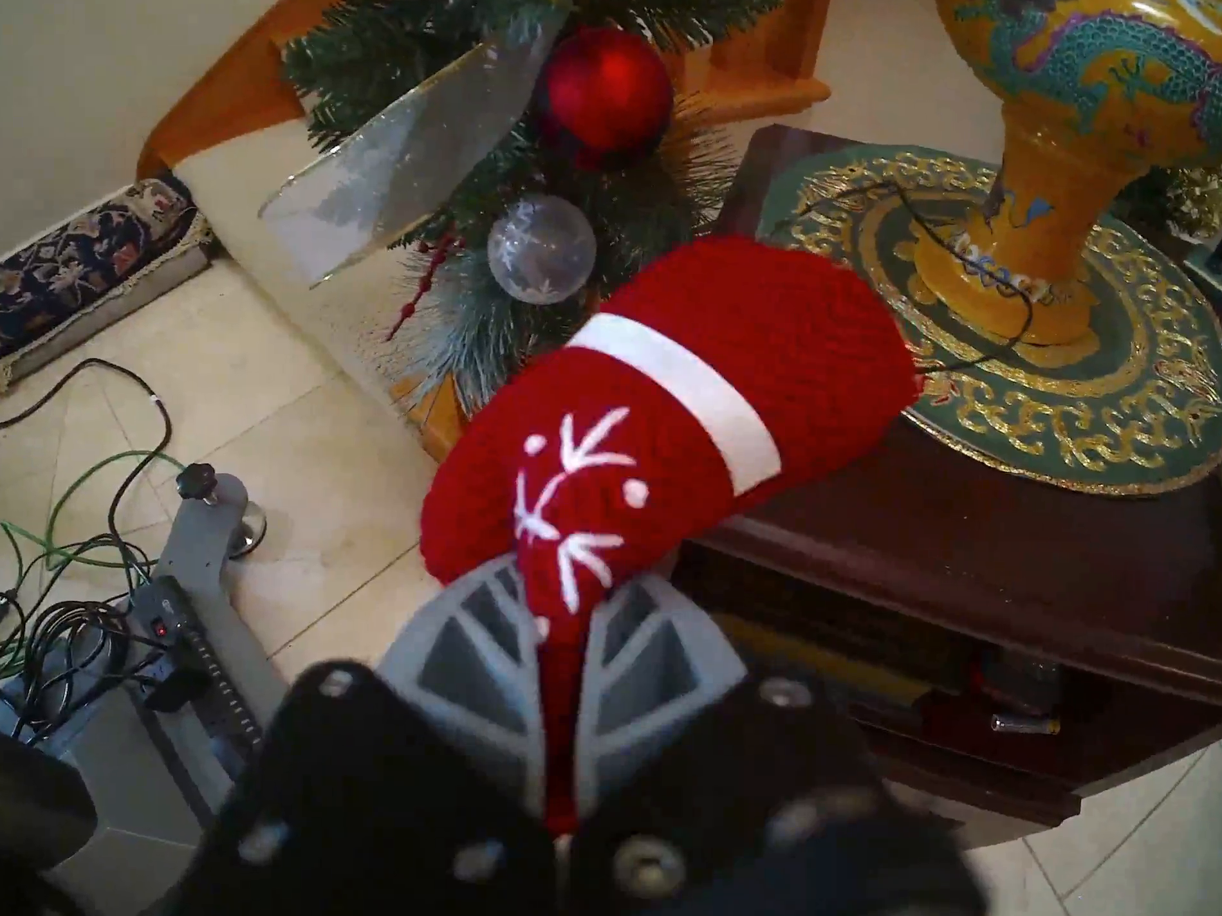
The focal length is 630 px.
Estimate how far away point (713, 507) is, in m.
0.10
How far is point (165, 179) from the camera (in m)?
1.44
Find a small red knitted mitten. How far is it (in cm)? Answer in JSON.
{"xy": [648, 433], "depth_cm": 9.3}
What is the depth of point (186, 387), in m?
1.19
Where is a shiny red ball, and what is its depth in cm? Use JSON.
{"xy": [607, 89], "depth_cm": 32.4}
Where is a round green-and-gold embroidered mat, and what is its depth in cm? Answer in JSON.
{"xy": [1082, 415], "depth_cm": 23.2}
